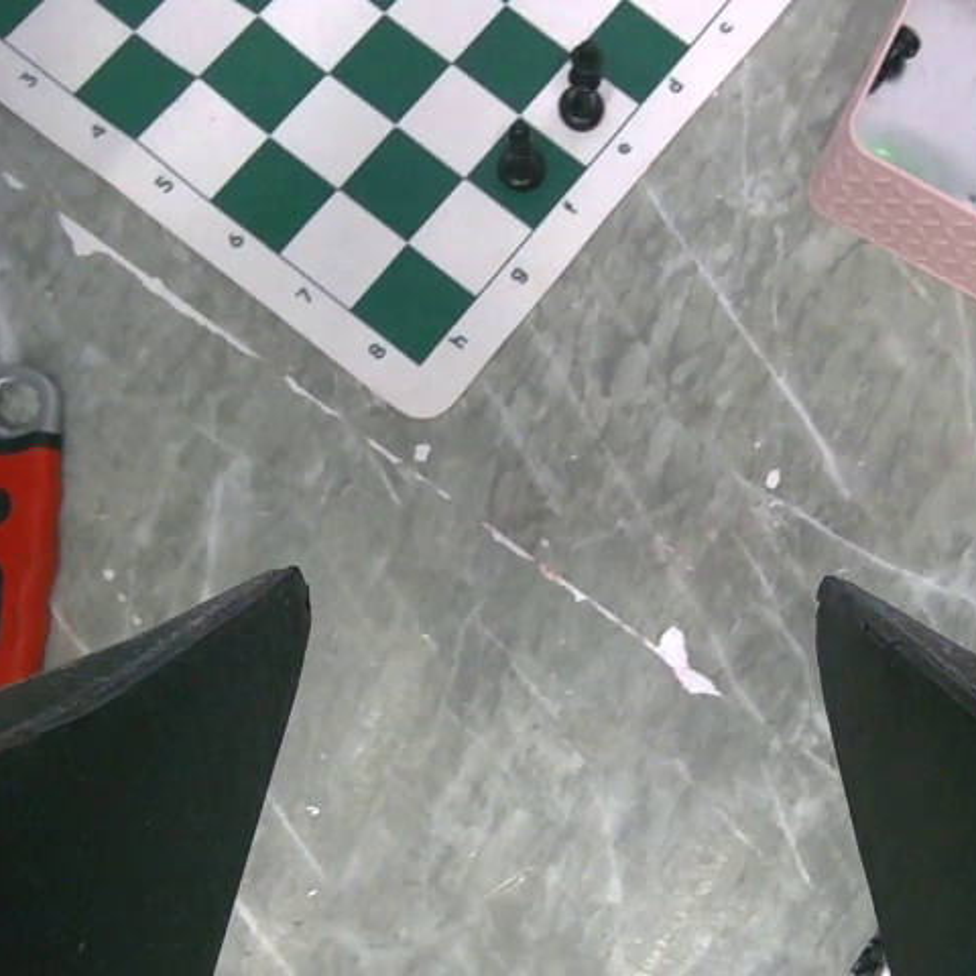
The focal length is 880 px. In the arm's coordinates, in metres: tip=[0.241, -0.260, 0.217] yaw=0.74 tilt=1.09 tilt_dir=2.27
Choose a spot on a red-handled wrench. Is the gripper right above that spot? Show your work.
Red-handled wrench: at (3, 560)
Going straight down, the gripper lands at: (539, 640)
Error right in the picture: about -0.199 m
Error up in the picture: about 0.024 m
Picture right, in the arm's axes = (cos(yaw), sin(yaw)) = (cos(0.74), sin(0.74)) = (0.738, 0.674)
Picture up, in the arm's axes = (-sin(yaw), cos(yaw)) = (-0.674, 0.738)
Move = error right * picture right + error up * picture up = -0.199 * (0.738, 0.674) + 0.024 * (-0.674, 0.738) = (-0.163, -0.116) m
Target = tip + move = (0.241, -0.260) + (-0.163, -0.116) = (0.078, -0.376) m
Distance to move = sqrt((-0.163)^2 + (-0.116)^2) = 0.200 m
Lined up (within 0.02 m)? 0.200 >= 0.02, so no
